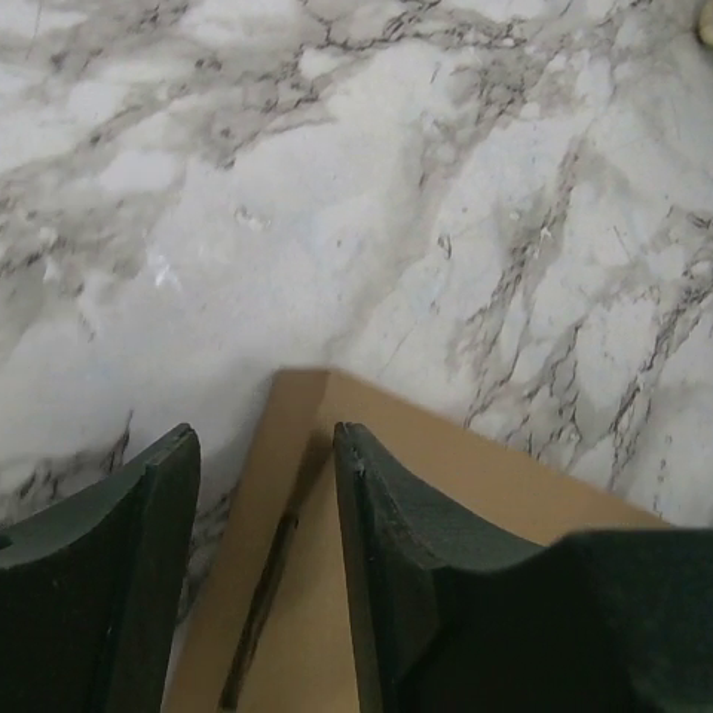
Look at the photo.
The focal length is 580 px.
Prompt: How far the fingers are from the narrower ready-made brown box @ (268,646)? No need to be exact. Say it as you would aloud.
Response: Five centimetres

